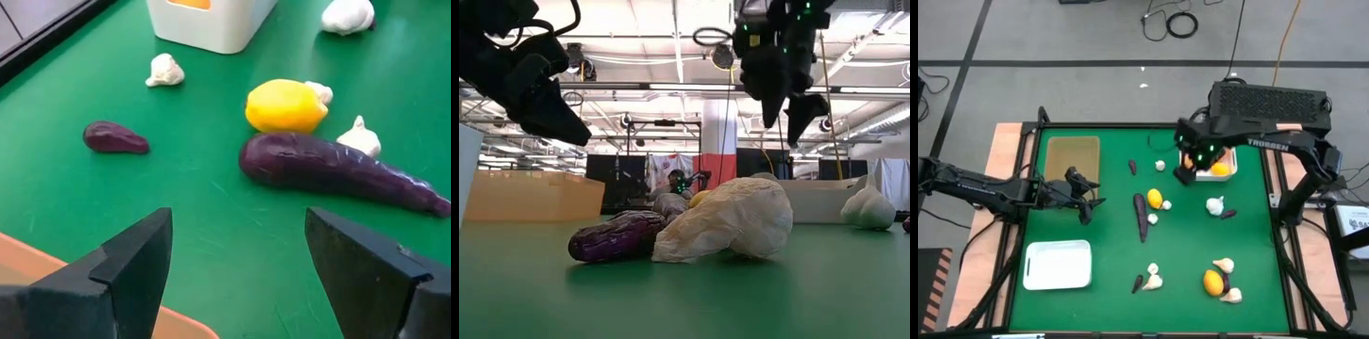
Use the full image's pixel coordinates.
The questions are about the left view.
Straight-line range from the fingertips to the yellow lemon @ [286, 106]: 17.9cm.
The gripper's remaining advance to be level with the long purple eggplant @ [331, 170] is 12.0cm.
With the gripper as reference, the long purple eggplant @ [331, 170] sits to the right.
